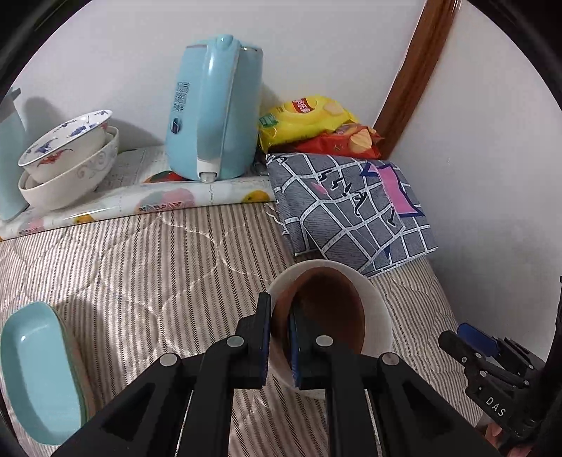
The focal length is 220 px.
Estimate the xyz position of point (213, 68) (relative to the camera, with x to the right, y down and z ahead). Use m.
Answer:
(-0.062, -0.168, 0.148)

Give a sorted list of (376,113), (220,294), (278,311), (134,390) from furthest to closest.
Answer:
1. (376,113)
2. (220,294)
3. (278,311)
4. (134,390)

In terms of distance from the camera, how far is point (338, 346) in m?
0.075

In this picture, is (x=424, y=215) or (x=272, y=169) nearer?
(x=272, y=169)

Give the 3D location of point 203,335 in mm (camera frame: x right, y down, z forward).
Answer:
(-71, 87, 185)

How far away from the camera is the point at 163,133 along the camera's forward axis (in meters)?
0.342

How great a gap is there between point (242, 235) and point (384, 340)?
0.200 metres

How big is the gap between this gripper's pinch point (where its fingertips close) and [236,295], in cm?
10.0

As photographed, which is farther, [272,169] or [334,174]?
[334,174]

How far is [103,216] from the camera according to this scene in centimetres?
21.4

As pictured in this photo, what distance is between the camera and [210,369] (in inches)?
2.44

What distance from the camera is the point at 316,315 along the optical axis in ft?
0.443

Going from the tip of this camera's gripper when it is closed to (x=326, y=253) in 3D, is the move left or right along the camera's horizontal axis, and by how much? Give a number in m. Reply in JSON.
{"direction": "right", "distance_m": 0.053}

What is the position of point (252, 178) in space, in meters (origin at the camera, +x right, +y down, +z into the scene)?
(-0.035, -0.092, 0.291)

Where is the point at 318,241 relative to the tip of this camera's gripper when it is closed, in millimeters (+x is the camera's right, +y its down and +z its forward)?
(45, -38, 103)

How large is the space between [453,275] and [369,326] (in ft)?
1.231

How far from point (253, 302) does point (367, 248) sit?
138 millimetres

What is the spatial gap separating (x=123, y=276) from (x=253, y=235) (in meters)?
0.166

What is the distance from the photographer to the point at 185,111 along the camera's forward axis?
0.216 m

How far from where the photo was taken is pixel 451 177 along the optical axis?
1.151 ft

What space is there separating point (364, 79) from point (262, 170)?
1.141 ft

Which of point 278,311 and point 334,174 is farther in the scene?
point 334,174

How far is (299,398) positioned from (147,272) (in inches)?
8.08

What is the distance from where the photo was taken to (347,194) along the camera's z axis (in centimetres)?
28.9

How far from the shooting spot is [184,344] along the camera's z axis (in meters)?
0.175

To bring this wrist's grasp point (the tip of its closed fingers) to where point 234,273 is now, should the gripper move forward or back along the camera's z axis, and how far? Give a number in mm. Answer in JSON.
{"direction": "forward", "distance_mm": 103}

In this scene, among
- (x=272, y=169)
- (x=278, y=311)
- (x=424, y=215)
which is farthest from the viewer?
(x=424, y=215)
